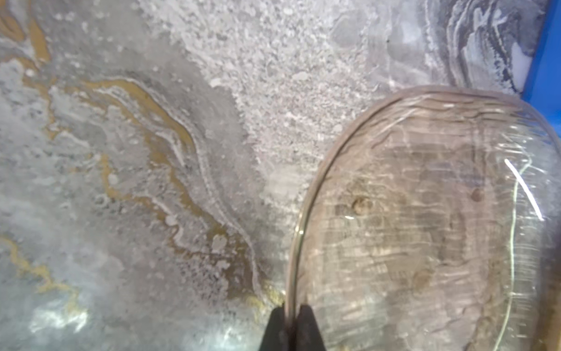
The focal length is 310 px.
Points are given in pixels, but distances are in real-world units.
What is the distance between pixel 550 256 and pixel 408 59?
122mm

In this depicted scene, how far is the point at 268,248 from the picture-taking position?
11.1cm

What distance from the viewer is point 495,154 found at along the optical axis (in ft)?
0.44

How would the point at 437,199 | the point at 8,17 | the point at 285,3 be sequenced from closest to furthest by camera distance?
the point at 8,17 → the point at 285,3 → the point at 437,199

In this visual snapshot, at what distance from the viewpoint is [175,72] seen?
9.3cm

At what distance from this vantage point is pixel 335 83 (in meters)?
0.11

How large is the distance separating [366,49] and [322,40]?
0.71 inches

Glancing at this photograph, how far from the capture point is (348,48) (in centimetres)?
10.9

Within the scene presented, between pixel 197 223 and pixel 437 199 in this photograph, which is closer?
pixel 197 223

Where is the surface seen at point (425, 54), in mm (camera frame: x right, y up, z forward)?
(58, 46, 119)

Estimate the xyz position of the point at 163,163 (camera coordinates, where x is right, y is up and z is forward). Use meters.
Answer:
(-0.035, 0.004, 0.096)

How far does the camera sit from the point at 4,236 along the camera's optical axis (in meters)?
0.09

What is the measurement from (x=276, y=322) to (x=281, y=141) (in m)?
0.05

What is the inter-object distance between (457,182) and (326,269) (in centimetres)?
6.8

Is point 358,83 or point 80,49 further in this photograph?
point 358,83

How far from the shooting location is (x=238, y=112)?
0.10 meters

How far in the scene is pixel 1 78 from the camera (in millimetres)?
81

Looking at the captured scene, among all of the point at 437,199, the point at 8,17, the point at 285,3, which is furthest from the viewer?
the point at 437,199

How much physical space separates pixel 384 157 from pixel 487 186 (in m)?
0.06

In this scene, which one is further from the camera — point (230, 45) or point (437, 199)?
point (437, 199)

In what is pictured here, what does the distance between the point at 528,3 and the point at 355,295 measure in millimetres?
145

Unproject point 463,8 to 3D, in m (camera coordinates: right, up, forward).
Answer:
(0.077, 0.065, 0.121)

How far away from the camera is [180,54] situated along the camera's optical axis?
0.09 meters
